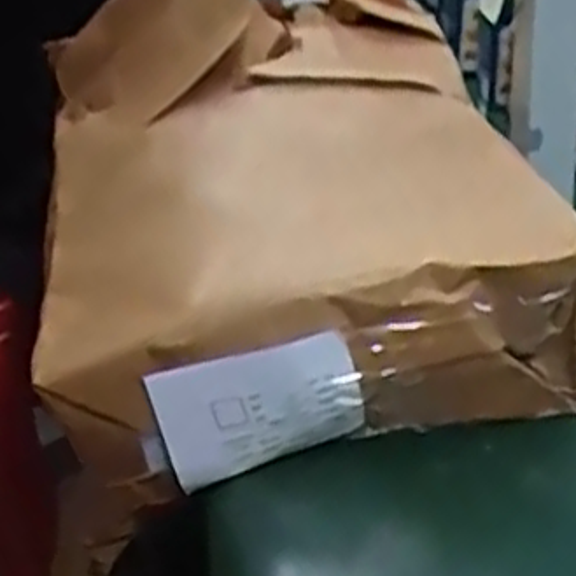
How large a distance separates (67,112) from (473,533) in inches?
19.25

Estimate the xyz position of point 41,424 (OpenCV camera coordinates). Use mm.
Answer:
(-375, 208, 1636)

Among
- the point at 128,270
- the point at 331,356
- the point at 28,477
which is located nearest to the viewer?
the point at 331,356

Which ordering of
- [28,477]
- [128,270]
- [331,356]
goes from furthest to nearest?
[28,477], [128,270], [331,356]

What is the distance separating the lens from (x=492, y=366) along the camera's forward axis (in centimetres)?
61.0

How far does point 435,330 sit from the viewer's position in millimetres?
588

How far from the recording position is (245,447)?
1.975 ft

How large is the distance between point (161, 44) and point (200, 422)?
0.37 metres

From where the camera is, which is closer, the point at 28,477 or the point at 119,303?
the point at 119,303

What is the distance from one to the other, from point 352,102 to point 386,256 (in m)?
0.21

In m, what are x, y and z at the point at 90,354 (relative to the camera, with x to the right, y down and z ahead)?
(-0.110, 0.037, 0.602)

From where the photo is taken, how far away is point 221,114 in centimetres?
79.6

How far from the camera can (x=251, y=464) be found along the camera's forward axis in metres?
0.61

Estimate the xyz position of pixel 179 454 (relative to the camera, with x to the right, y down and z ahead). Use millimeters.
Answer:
(-61, 93, 598)

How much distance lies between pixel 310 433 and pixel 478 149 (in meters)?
0.21

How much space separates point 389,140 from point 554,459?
229 mm

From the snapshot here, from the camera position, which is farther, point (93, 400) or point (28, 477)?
point (28, 477)

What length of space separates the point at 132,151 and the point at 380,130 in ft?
0.59

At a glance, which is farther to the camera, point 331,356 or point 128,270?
point 128,270

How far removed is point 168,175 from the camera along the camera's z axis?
0.71 meters

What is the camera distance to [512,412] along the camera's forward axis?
24.87 inches

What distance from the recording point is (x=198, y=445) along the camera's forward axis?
1.961 ft

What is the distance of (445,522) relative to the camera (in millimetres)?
596
